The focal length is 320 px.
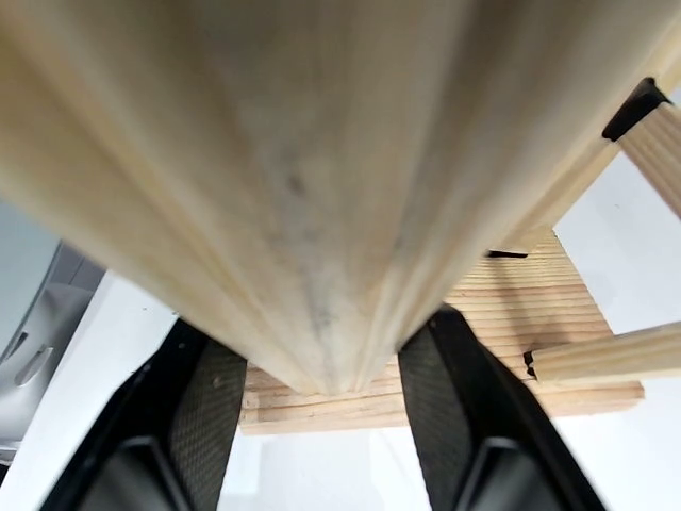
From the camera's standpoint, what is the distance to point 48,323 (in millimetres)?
208

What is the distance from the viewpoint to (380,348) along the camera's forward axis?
2.89 inches

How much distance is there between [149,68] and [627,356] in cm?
20.8

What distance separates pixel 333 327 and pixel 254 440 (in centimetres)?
14.5

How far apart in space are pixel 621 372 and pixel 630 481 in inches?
3.05

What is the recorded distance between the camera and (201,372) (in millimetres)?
64

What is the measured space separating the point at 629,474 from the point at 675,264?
0.602ft

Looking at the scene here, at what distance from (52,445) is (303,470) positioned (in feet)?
0.447

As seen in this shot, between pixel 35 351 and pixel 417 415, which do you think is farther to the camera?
pixel 35 351

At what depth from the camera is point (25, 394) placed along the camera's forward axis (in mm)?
190

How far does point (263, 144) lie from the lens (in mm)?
43

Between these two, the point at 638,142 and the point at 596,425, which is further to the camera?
the point at 596,425

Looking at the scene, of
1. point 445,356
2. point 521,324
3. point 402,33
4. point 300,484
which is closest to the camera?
point 402,33

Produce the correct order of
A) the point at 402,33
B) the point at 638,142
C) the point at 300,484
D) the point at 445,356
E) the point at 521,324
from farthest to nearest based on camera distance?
1. the point at 521,324
2. the point at 300,484
3. the point at 638,142
4. the point at 445,356
5. the point at 402,33

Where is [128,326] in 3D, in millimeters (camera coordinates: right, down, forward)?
(-132, 34, 208)

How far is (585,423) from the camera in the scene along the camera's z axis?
193 mm

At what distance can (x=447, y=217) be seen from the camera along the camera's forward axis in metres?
0.050

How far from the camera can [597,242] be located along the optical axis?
0.881 feet

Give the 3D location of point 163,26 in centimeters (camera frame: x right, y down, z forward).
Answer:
(-2.0, -2.9, 3.8)

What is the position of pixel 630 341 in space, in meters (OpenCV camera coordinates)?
(0.142, 0.032, 0.154)

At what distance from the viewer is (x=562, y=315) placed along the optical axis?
20.8 centimetres

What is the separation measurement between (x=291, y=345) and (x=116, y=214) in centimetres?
4.0

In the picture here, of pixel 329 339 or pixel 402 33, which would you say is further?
pixel 329 339
